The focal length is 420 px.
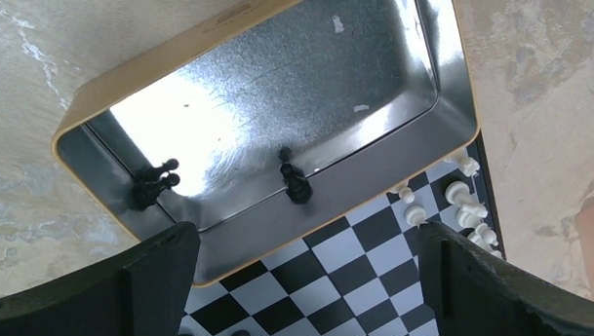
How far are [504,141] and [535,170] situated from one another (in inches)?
2.12

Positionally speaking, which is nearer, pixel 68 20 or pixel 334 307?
pixel 68 20

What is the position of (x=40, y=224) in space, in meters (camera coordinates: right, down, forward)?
(-0.146, 0.032, 0.254)

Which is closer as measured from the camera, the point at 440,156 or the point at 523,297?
the point at 523,297

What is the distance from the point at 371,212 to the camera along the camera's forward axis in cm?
29.0

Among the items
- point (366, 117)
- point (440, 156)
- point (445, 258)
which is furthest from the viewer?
point (366, 117)

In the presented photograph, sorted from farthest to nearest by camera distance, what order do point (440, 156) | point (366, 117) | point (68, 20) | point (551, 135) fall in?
point (551, 135), point (366, 117), point (440, 156), point (68, 20)

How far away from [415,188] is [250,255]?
0.122 meters

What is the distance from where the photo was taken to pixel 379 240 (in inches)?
12.07

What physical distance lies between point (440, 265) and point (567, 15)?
23.6 centimetres

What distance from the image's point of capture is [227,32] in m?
0.176

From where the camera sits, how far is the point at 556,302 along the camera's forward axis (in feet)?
0.246

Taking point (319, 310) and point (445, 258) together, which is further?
point (319, 310)

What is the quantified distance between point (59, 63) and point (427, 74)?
20.2 cm

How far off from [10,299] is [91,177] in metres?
0.124

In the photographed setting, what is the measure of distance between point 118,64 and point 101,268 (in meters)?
0.146

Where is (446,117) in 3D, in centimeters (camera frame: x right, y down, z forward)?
(9.5, -3.2, 25.8)

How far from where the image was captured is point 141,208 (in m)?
0.237

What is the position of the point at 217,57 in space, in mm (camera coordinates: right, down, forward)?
(-41, -58, 223)

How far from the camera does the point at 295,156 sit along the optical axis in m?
0.266

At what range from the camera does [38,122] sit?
22.2 cm

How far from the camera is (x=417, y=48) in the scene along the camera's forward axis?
0.246 meters

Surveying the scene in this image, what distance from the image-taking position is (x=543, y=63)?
279 millimetres
